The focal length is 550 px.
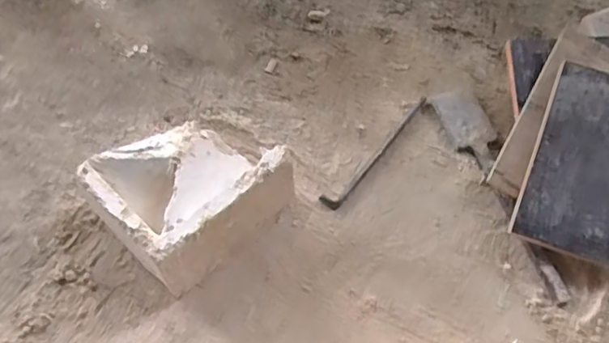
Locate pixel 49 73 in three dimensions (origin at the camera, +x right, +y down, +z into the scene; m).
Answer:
(-0.388, -0.150, 0.835)

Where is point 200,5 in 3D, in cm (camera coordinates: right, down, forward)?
(-17.4, -27.8, 91.5)

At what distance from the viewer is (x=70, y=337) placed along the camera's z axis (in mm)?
621

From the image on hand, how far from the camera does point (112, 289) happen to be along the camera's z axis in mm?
657

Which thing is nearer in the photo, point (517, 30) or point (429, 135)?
point (429, 135)

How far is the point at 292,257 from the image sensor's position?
675mm

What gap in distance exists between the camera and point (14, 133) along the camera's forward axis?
2.568ft

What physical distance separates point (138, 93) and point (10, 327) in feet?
1.201

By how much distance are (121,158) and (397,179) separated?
353 mm

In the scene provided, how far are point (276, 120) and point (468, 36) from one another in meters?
0.343

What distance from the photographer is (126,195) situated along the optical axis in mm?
658

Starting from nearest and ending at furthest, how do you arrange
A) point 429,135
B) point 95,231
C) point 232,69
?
point 95,231 → point 429,135 → point 232,69

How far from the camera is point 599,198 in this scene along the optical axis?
680 millimetres

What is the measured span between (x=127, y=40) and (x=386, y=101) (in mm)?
419

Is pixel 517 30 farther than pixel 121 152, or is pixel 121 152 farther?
pixel 517 30

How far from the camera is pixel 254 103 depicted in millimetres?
823

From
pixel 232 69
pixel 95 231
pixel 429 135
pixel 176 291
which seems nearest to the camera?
pixel 176 291

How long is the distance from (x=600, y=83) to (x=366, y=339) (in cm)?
45.1

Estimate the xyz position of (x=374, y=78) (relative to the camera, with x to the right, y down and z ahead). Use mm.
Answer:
(107, -143, 841)

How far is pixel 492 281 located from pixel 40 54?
2.414 feet

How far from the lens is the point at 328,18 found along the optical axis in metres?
0.915

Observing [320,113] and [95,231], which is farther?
[320,113]

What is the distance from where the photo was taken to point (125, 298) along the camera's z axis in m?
0.649
